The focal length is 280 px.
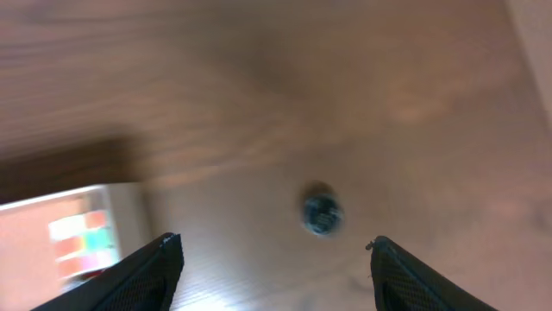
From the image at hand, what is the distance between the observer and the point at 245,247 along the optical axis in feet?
1.16

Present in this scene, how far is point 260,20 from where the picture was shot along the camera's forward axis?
38.6 centimetres

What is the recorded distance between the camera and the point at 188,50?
0.36 m

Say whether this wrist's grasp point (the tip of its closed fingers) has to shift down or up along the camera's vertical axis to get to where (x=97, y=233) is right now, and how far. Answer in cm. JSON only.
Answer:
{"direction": "down", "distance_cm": 4.4}

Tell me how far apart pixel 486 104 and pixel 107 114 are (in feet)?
1.81

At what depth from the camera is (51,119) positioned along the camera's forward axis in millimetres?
328

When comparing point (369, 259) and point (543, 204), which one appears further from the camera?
point (543, 204)

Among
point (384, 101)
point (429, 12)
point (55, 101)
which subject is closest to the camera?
point (55, 101)

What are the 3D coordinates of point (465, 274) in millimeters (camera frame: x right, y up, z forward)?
(281, -175, 405)

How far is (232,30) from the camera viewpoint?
14.85 inches

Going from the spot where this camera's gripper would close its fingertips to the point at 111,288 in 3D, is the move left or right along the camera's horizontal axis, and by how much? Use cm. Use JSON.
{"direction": "left", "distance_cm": 3.6}

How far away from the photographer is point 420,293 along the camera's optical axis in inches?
2.60

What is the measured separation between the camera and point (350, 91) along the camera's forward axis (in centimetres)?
40.0

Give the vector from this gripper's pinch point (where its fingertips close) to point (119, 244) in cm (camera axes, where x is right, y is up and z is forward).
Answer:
(-15.9, -5.7, 19.2)

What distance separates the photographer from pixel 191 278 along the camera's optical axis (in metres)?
0.34

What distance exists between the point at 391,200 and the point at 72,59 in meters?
0.45

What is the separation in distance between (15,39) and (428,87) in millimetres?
552

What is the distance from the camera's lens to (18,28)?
33.1 centimetres

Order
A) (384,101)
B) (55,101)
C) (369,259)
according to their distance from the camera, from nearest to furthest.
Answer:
(55,101)
(369,259)
(384,101)

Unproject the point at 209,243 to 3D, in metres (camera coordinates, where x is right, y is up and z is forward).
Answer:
(-0.080, -0.110, 0.346)

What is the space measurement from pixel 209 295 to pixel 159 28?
13.49 inches

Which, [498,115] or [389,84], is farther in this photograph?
[498,115]

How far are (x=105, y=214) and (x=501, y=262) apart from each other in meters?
0.54

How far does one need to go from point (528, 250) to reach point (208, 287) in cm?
48.1

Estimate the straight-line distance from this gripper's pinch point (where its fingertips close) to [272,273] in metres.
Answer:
0.29

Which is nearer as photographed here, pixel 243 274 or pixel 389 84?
pixel 243 274

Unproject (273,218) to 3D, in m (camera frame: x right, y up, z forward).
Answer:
(0.000, -0.082, 0.363)
